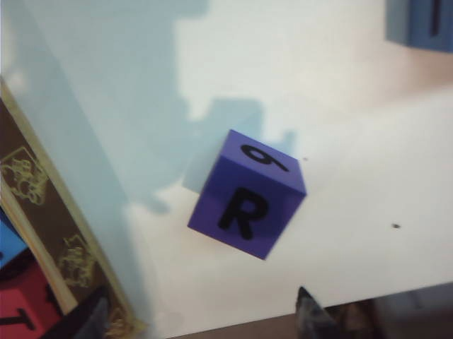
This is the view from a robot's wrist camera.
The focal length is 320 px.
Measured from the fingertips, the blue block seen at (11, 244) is 17 cm away.
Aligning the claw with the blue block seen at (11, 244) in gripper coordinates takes 13 cm left and 6 cm down.
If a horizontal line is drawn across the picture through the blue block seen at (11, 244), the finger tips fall below it.
